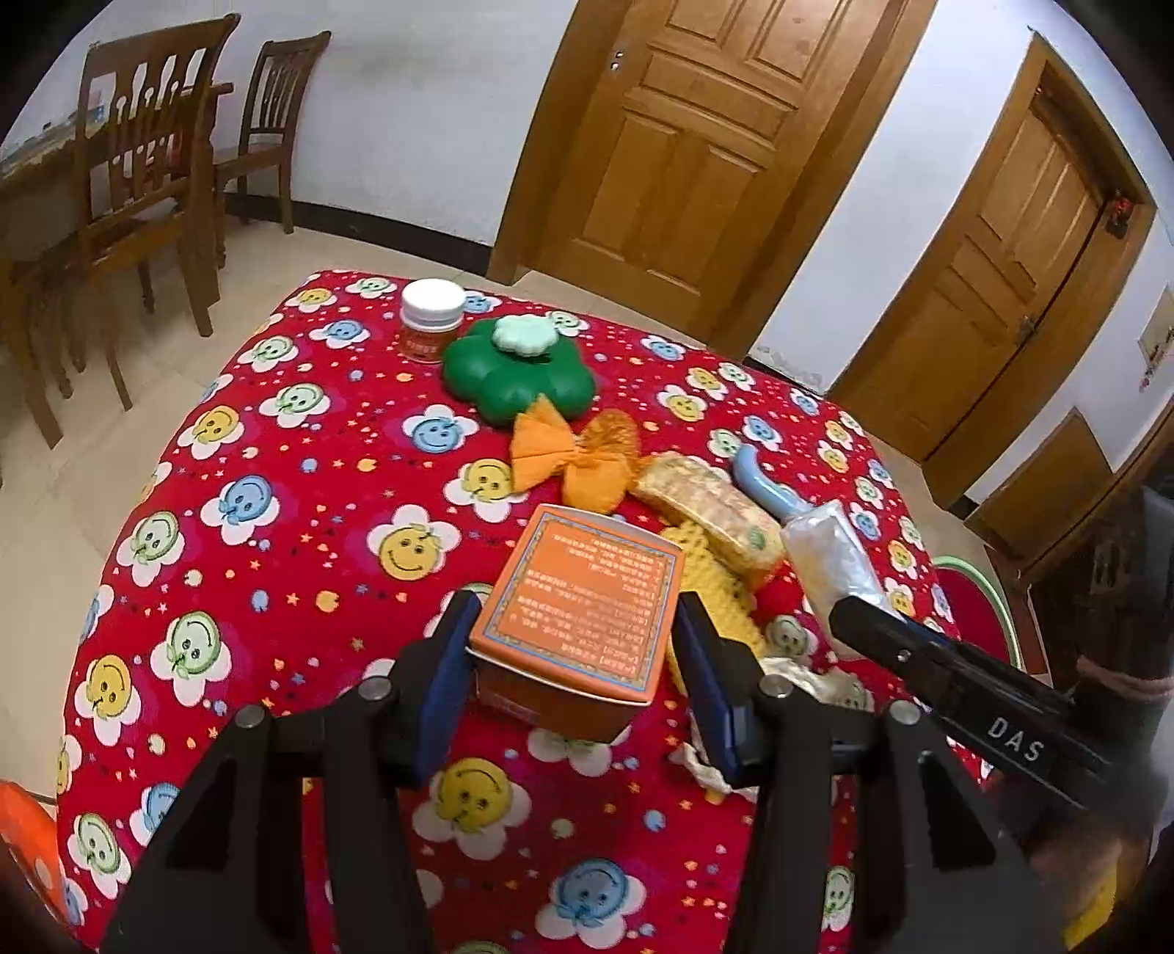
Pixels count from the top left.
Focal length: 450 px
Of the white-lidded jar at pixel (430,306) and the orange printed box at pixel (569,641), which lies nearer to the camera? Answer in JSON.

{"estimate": "orange printed box"}

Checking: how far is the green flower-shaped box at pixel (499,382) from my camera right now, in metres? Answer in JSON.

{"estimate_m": 0.243}

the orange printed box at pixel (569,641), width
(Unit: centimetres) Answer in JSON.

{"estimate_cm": 4.4}

